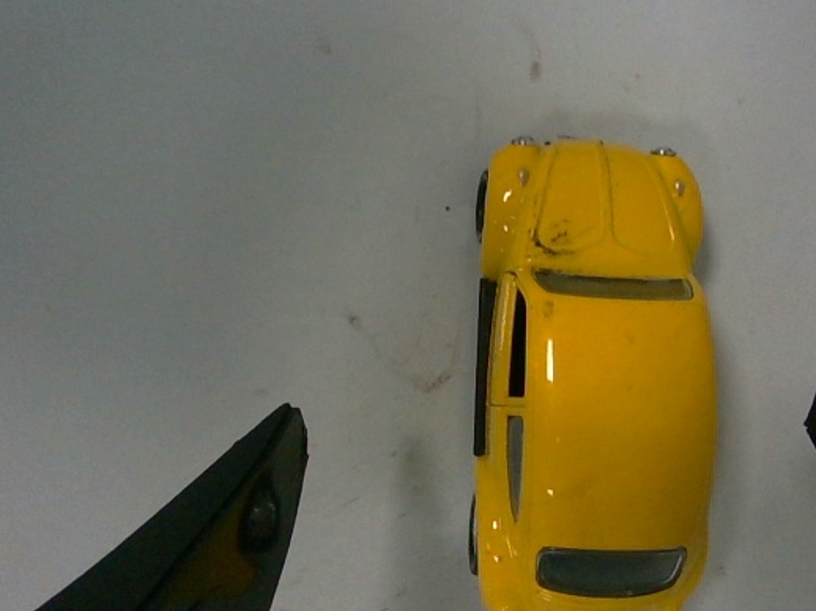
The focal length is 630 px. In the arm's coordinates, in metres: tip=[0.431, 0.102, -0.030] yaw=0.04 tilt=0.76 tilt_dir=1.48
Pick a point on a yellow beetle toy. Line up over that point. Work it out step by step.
Yellow beetle toy: pixel (599, 389)
Where the gripper would land: (527, 409)
Offset right in the picture ≈ 0.011 m
Offset up in the picture ≈ 0.004 m
Picture right, in the arm's axes = (cos(yaw), sin(yaw)) = (cos(0.04), sin(0.04)) = (0.999, 0.040)
Picture up, in the arm's axes = (-sin(yaw), cos(yaw)) = (-0.040, 0.999)
Move = offset right × picture right + offset up × picture up = 0.011 × (0.999, 0.040) + 0.004 × (-0.040, 0.999) = (0.011, 0.004) m
New position = tip + move = (0.431, 0.102) + (0.011, 0.004) = (0.442, 0.106) m
Distance to move = √(0.011² + 0.004²) = 0.012 m
Lined up to begin with (within 0.02 m)? 0.012 < 0.02, so yes
